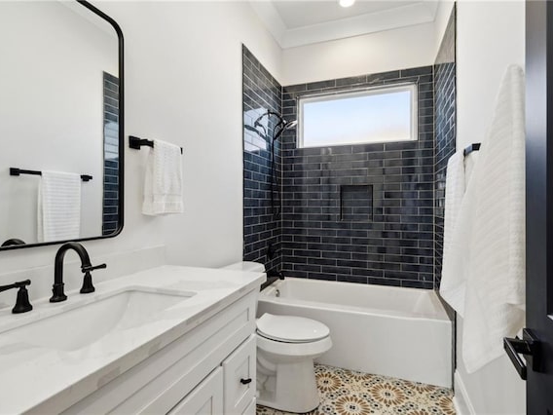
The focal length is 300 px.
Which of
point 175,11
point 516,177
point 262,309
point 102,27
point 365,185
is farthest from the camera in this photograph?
point 365,185

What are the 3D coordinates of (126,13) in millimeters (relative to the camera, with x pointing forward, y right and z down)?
(1415, -690, -897)

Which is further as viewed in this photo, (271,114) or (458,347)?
(271,114)

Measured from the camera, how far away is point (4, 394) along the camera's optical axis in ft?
1.65

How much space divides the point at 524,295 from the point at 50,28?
67.6 inches

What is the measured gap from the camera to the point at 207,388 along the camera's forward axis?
0.97 m

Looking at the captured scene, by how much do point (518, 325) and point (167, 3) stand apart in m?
2.10

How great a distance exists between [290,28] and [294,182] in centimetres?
157

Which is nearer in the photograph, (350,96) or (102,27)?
(102,27)

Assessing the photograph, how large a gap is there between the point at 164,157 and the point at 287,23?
89.4 inches

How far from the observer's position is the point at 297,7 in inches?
106

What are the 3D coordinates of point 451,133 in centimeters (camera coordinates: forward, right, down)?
(204, 122, -51)

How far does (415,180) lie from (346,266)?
3.55 feet

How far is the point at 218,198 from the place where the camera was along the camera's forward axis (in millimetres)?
2157

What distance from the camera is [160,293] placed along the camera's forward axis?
3.80 feet

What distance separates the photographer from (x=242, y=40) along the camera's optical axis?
2.48m

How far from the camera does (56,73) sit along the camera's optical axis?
1.13m

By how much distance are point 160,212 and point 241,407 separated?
92 cm

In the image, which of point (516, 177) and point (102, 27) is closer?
point (516, 177)

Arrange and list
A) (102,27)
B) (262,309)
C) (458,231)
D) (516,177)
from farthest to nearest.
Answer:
1. (262,309)
2. (102,27)
3. (458,231)
4. (516,177)

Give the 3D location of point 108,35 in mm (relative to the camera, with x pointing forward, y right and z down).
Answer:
(1322, -719, -740)

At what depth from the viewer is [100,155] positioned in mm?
1296

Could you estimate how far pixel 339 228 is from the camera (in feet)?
10.1
